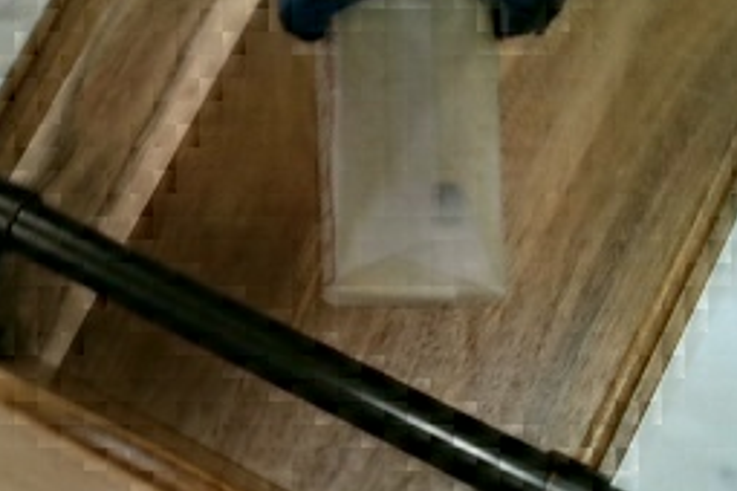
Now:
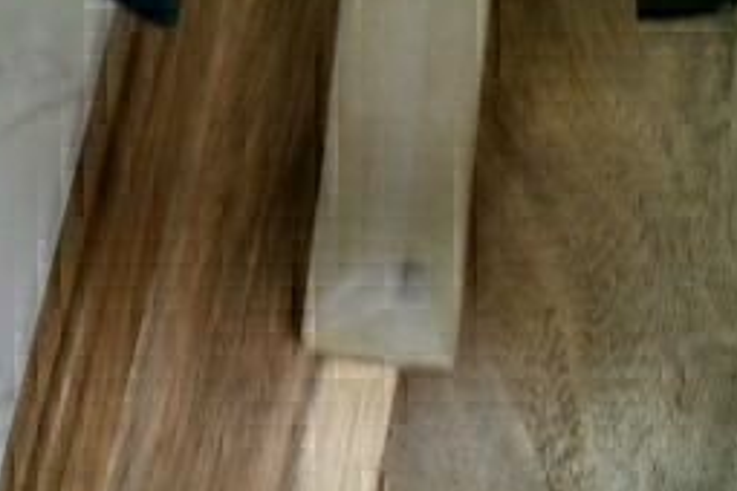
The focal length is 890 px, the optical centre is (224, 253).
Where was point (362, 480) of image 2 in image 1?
[220, 53]
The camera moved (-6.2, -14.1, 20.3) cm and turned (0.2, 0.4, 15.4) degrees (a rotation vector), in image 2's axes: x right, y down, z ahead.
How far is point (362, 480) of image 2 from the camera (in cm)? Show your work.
Match in image 1: (220, 53)
Lens distortion: small
Without the rotation = (220, 53) rotated by (-0.2, -0.4, -15.4) degrees = (161, 65)
Shift in y = 65 - 480 = -415 px
Pixels from centre = 65 - 253 = -188 px
Depth = (focal length * move down - pixels from centre * move ahead) / shift = (890 * (-14.1) - (-188) * 20.3) / (-415) = (-12549 - (-3816.4)) / (-415) = -8732.6 / (-415) = 21.0 cm
